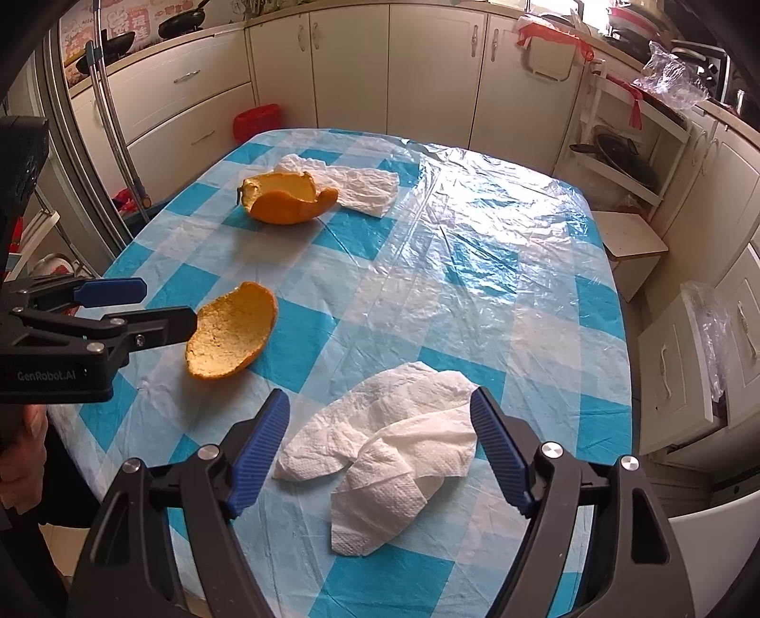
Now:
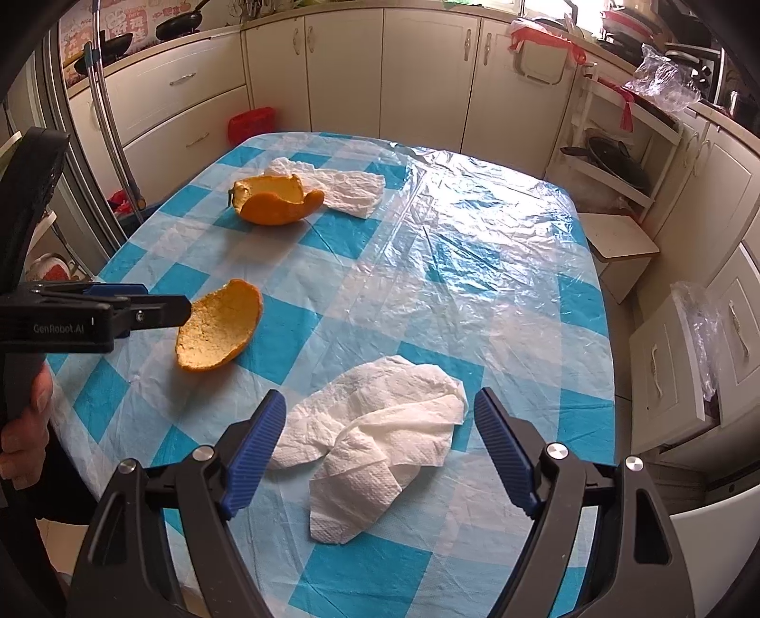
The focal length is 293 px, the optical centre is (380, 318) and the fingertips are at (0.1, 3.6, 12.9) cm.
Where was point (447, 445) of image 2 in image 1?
[471, 454]
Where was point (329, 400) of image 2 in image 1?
[349, 409]
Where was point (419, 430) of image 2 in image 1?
[443, 440]
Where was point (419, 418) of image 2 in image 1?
[443, 428]
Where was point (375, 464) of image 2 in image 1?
[399, 477]
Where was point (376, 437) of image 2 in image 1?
[401, 448]
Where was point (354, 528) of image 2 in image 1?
[377, 540]
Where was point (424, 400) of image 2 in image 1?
[448, 408]
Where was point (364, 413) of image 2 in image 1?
[387, 424]
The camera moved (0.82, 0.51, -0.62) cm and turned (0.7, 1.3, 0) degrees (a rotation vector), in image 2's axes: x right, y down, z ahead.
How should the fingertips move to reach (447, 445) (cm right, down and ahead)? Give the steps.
Same point in image 1: (471, 454)
Lens distortion: too large to triangulate
Depth ≈ 13.6 cm
Right of the camera ≈ 3.4 cm
Down from the camera ≈ 6.4 cm
From the fingertips = (right, down, depth) - fingertips = (3.4, 6.4, 13.6) - (0.1, 3.6, 12.9) = (3.3, 2.8, 0.7) cm
Between the fingers? no
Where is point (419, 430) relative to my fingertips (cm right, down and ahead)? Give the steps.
Same point in image 1: (443, 440)
Lens distortion: too large to triangulate
Depth ≈ 13.3 cm
Right of the camera ≈ 1.9 cm
Down from the camera ≈ 5.4 cm
From the fingertips = (right, down, depth) - fingertips = (1.9, 5.4, 13.3) - (0.1, 3.6, 12.9) = (1.8, 1.8, 0.4) cm
Between the fingers? maybe
